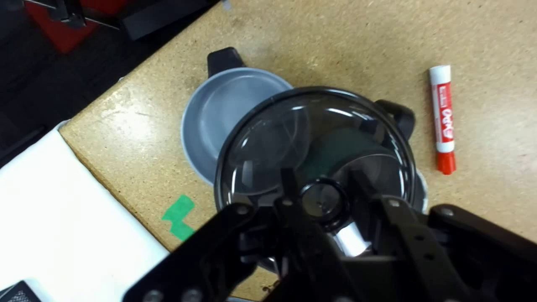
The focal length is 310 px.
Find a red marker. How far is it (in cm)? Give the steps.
Pixel: (441, 71)
Edge pixels: (439, 66), (445, 174)
Apparent size = √((445 - 439)² + (174 - 66)²) = 108 px
Actual size ≈ 12.1 cm
Depth = focal length · actual size / apparent size = 310 · 12.1 / 108 = 34.7 cm
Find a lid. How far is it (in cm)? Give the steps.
Pixel: (317, 134)
Edge pixels: (229, 136), (413, 183)
Apparent size = √((413 - 229)² + (183 - 136)²) = 190 px
Actual size ≈ 11.2 cm
Depth = focal length · actual size / apparent size = 310 · 11.2 / 190 = 18.3 cm
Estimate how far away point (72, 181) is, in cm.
37.6
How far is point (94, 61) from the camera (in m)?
1.079
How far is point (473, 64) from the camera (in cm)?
33.1
